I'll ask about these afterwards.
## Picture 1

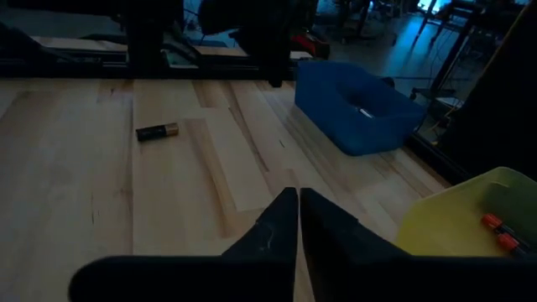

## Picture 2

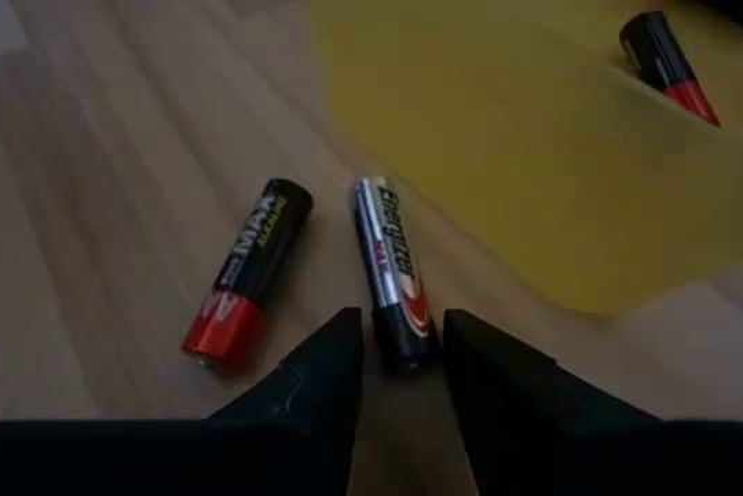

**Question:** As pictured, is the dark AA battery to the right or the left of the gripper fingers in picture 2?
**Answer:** Right.

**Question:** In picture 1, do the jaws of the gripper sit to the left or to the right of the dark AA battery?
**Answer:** Right.

